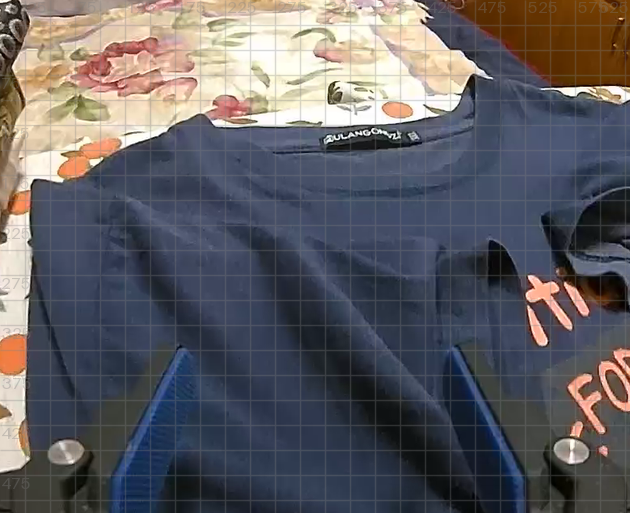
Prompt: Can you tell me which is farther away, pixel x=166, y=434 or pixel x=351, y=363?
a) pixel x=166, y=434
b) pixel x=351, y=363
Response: b

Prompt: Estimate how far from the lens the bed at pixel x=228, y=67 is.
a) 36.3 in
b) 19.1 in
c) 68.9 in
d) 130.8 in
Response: a

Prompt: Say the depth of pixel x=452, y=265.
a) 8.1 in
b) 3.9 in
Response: a

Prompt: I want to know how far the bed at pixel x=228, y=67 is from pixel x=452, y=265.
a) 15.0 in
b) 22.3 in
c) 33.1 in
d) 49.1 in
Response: c

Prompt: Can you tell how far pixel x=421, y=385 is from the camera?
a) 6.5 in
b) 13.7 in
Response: a

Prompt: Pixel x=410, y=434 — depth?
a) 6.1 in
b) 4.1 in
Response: a

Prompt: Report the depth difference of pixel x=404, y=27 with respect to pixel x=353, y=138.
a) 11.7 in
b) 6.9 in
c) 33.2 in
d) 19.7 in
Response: c

